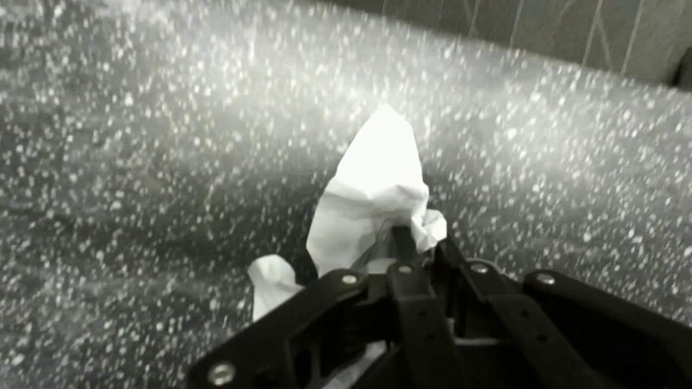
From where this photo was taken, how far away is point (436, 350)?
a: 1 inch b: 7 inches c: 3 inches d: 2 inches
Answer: c
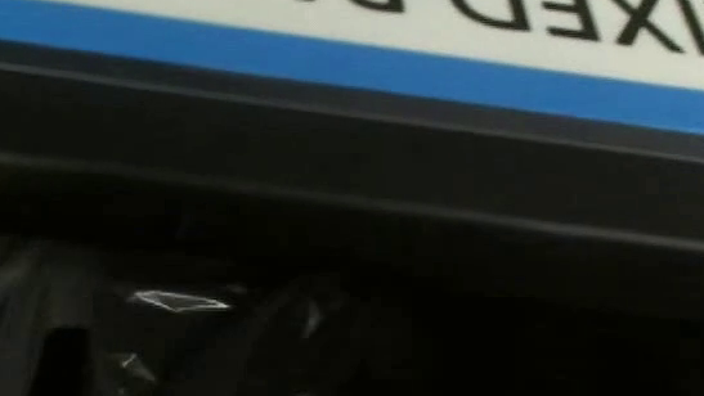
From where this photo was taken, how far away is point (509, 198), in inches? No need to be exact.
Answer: 6 inches
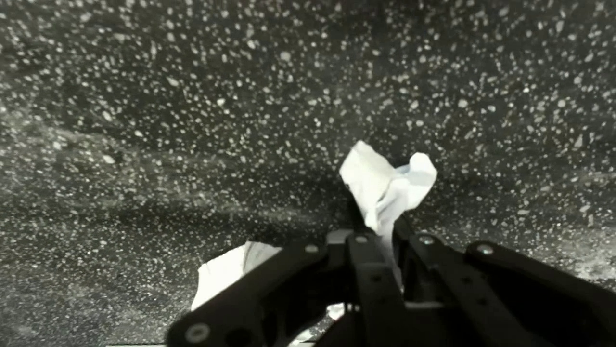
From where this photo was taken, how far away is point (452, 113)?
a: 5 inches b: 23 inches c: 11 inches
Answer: a
